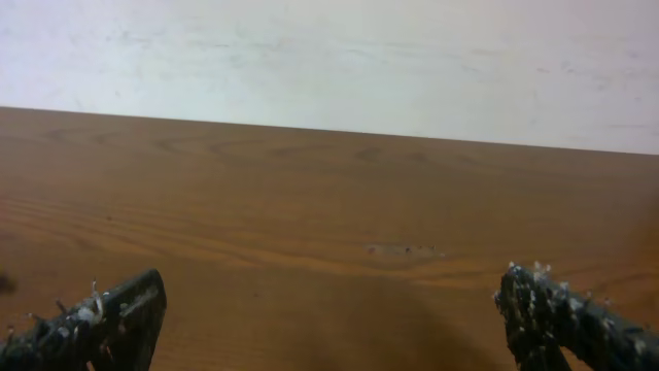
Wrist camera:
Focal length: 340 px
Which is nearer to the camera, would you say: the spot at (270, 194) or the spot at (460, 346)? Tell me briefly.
The spot at (460, 346), by the look of it.
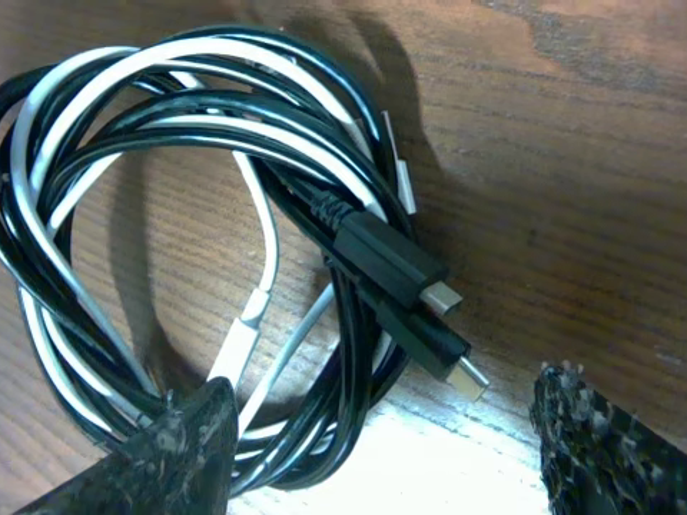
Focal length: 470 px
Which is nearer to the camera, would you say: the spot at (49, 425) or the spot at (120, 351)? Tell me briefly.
The spot at (120, 351), by the look of it.
